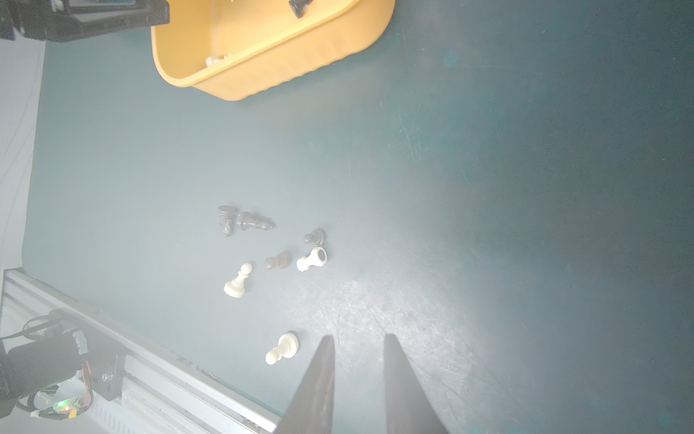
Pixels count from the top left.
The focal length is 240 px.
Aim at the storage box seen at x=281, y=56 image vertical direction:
up
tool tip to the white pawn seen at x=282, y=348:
17.6 centimetres
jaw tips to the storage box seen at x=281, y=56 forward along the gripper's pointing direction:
18.1 centimetres
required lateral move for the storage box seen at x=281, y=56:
left
